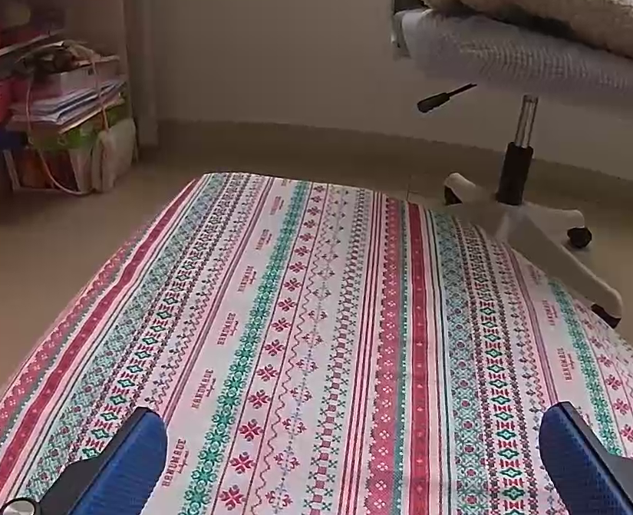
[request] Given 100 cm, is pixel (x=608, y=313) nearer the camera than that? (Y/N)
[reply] Y
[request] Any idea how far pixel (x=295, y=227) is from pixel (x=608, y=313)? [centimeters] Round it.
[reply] 61
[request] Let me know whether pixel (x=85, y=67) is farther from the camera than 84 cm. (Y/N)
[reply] Y
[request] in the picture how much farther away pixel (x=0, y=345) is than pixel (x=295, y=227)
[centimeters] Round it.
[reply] 19
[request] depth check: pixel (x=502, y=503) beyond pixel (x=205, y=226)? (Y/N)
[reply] N
